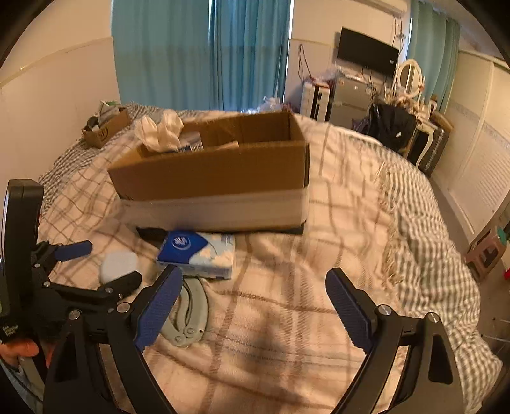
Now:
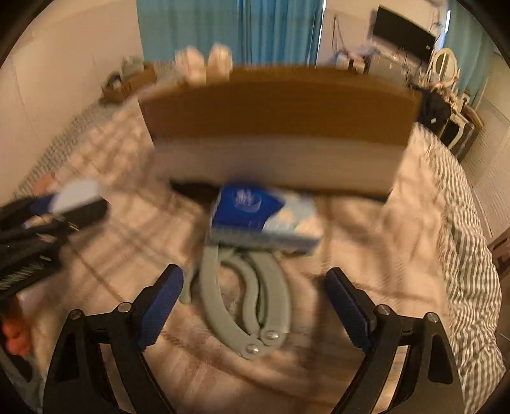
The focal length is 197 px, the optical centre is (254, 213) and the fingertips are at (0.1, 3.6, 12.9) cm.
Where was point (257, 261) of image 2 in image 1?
[188, 285]
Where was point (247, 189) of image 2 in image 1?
[182, 236]
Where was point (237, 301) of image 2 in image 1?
[175, 311]
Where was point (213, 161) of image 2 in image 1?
[162, 215]
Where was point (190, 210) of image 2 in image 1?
[150, 251]
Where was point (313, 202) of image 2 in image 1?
[231, 241]
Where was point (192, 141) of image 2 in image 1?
[145, 202]
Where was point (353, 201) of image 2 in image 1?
[266, 236]
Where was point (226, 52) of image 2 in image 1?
[172, 120]
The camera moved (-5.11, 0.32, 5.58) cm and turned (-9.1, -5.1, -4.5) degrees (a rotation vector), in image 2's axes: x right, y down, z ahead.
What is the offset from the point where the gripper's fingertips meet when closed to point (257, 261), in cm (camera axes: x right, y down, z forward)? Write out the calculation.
Match in image 1: (188, 285)
Lens distortion: too large to triangulate
Estimated depth ≈ 12.5 cm
Right of the camera ≈ 0.2 cm
Down from the camera ≈ 3.2 cm
From the fingertips = (right, down, depth) − fingertips = (0.2, 3.2, 12.5) − (0.1, 3.6, 12.9) = (0.1, -0.4, -0.4) cm
Would closing now pinch that exact spot? yes
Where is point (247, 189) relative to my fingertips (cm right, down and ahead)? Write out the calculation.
Match in image 1: (182, 236)
Lens distortion: too large to triangulate
Estimated depth ≈ 14.7 cm
Right of the camera = (x − centre x) × depth ÷ focal length = (247 − 254) × 14.7 ÷ 197 = -0.5 cm
Down from the camera = (y − centre y) × depth ÷ focal length = (189 − 213) × 14.7 ÷ 197 = -1.8 cm
From the fingertips = (right, down, depth) − fingertips = (-0.5, -1.8, 14.7) − (0.1, 3.6, 12.9) = (-0.6, -5.4, 1.8) cm
Would closing now pinch that exact spot? no
